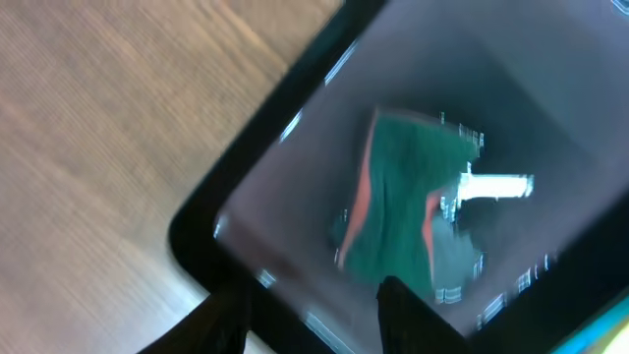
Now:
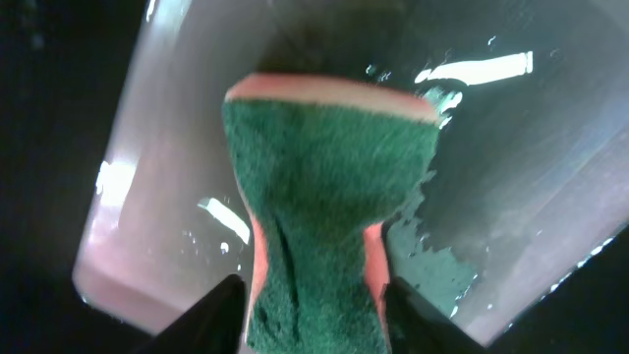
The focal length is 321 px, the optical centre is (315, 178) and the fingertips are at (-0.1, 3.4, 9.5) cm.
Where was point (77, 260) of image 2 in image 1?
[225, 202]
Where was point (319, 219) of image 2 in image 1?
[414, 179]
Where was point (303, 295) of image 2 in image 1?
[392, 227]
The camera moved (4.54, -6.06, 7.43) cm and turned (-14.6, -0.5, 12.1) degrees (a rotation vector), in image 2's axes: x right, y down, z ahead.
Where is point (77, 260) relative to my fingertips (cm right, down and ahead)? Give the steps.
In image 1: (225, 202)
Lens distortion: small
Without the rotation = (225, 202) rotated by (14.6, 0.5, -12.1) degrees = (226, 139)
Shift in x = 226 - 77 = 149 px
Pixels from centre = 226 - 315 = -89 px
Depth = (focal length × move right - pixels from centre × move ahead) / shift = (321 × 4.54 - (-89) × 7.43) / 149 = (1457.34 - (-661.27)) / 149 = 2118.61 / 149 = 14.2 cm
Right of the camera ≈ -10.7 cm
Down from the camera ≈ 3.7 cm
From the fingertips = (right, down, depth) - fingertips = (-10.7, 3.7, 14.2) - (-0.1, 3.4, 9.5) = (-10.6, 0.3, 4.7) cm
Between the fingers? no
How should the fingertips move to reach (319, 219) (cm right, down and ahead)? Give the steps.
In image 1: (414, 179)
Lens distortion: small
Without the rotation = (414, 179) rotated by (14.6, 0.5, -12.1) degrees = (410, 74)
Shift in y = 74 - 219 = -145 px
Pixels from centre = 74 - 178 = -104 px
Depth = (focal length × move down - pixels from centre × move ahead) / shift = (321 × (-6.06) - (-104) × 7.43) / (-145) = (-1945.26 - (-772.72)) / (-145) = -1172.54 / (-145) = 8.1 cm
Right of the camera = (x - centre x) × depth / focal length = (319 - 315) × 8.1 / 321 = 0.1 cm
Down from the camera = (y - centre y) × depth / focal length = (219 - 178) × 8.1 / 321 = 1.0 cm
From the fingertips = (right, down, depth) - fingertips = (0.1, 1.0, 8.1) - (-0.1, 3.4, 9.5) = (0.2, -2.4, -1.4) cm
Between the fingers? no
